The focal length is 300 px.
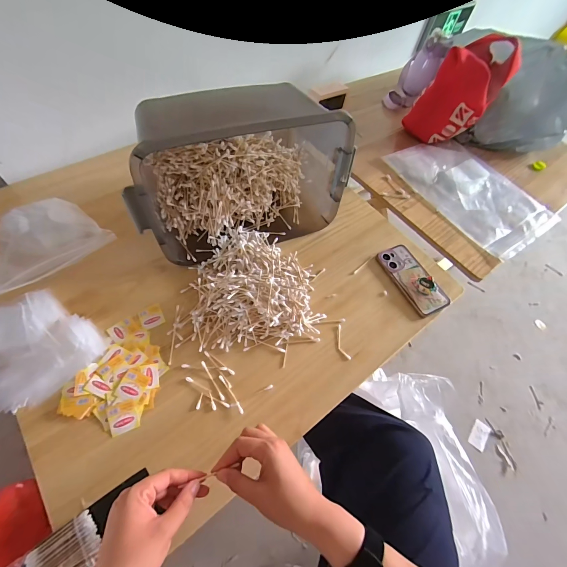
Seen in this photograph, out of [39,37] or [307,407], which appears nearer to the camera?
[307,407]

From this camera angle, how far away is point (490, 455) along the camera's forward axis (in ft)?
3.254

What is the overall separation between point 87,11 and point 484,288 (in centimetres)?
167.3

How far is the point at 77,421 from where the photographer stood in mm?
445

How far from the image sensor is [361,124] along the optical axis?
1044 mm

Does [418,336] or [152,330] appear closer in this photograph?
[152,330]

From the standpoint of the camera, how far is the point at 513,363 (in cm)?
118.2

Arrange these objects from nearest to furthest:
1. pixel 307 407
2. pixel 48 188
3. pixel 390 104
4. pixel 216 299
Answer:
pixel 307 407 < pixel 216 299 < pixel 48 188 < pixel 390 104

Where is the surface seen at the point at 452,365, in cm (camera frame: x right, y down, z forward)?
(63.2, 30.8, 112.0)

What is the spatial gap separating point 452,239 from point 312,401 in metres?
0.523

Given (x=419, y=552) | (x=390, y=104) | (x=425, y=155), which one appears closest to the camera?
(x=419, y=552)

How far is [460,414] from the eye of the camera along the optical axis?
1.046 meters

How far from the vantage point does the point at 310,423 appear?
1.539 ft

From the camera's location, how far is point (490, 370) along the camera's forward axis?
114.2 cm

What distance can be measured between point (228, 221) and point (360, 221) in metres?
0.308

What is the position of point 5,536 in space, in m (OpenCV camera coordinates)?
(-0.564, 0.514, 0.605)

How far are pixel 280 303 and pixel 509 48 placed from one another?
92.5cm

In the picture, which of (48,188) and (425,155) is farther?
(425,155)

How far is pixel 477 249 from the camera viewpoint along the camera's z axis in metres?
0.709

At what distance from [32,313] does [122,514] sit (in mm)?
361

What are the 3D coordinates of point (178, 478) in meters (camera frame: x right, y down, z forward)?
(-0.121, 0.224, 0.342)

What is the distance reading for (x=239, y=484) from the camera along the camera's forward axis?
33.9 centimetres

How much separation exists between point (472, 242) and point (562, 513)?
3.098ft
